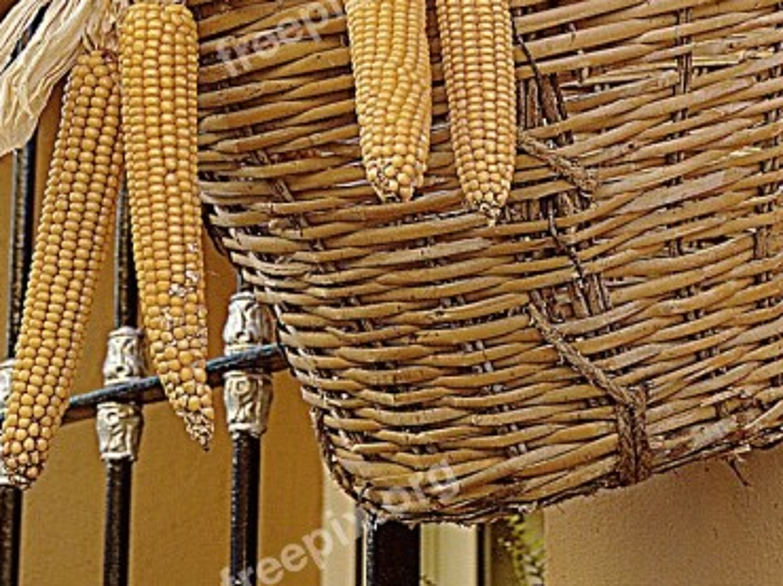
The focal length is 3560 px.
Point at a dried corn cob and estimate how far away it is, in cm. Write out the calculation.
Position in the image: (166, 197)
Edges: (153, 3), (199, 443)
Span in pixels = √((199 - 153)² + (443 - 3)²) = 442 px
Real span ≈ 17.3 cm
Depth = focal length · real span / span in pixels = 3560 · 17.3 / 442 = 139.3 cm
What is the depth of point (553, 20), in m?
1.418
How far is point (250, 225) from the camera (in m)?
1.479
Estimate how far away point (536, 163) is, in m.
1.421
